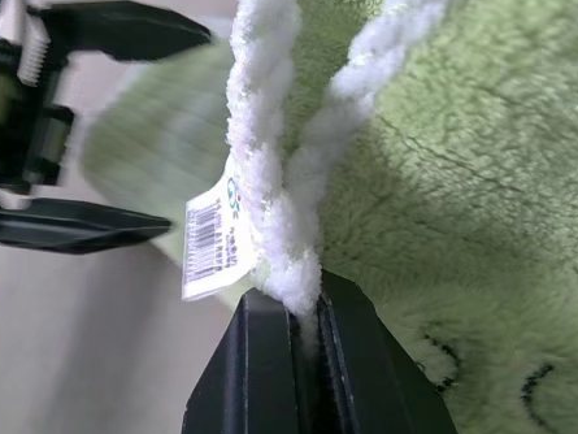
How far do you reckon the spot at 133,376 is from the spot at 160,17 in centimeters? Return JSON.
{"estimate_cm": 16.0}
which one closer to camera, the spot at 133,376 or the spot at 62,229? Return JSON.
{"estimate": "spot at 62,229"}
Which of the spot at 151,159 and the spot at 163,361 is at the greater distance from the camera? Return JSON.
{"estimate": "spot at 151,159"}
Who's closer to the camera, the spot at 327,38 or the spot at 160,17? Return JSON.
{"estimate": "spot at 327,38"}
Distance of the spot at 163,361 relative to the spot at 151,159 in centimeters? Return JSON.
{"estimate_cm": 11.0}
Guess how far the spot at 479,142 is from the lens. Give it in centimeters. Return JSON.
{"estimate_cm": 8.4}
